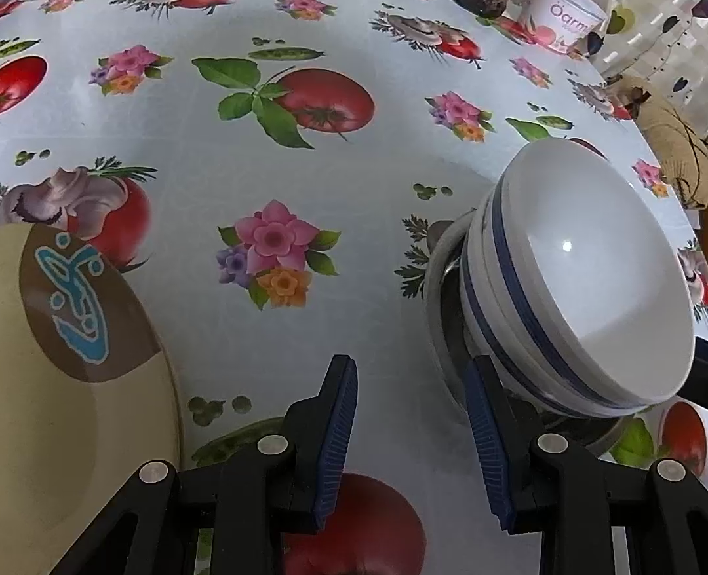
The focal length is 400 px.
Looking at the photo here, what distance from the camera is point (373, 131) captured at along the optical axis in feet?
0.792

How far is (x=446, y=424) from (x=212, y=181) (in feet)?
0.542

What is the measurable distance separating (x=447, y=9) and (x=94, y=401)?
0.488 meters

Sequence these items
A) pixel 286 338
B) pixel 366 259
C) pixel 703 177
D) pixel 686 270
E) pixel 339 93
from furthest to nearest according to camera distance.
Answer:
pixel 703 177
pixel 686 270
pixel 339 93
pixel 366 259
pixel 286 338

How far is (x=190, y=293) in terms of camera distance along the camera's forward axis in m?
0.168

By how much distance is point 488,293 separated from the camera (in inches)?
4.78

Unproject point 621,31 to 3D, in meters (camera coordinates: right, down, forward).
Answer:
(0.454, -0.450, 0.484)

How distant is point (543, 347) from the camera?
106 millimetres

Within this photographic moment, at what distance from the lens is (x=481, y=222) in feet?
0.427

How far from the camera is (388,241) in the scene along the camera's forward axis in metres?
0.207

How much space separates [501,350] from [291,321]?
0.092 m

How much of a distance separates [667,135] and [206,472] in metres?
0.766

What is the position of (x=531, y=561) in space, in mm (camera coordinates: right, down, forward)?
(80, 136, 149)

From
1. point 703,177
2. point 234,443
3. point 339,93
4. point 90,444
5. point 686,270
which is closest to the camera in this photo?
point 90,444

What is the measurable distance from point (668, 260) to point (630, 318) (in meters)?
0.037

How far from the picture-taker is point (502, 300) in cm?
11.5

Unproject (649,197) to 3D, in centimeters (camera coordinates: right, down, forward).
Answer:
(29.8, -9.0, 32.1)

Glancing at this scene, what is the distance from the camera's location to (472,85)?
0.304 metres

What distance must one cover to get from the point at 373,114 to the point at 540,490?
0.240 meters

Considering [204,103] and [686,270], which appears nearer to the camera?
[204,103]

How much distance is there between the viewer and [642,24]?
0.447 meters

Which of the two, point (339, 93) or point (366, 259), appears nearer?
point (366, 259)
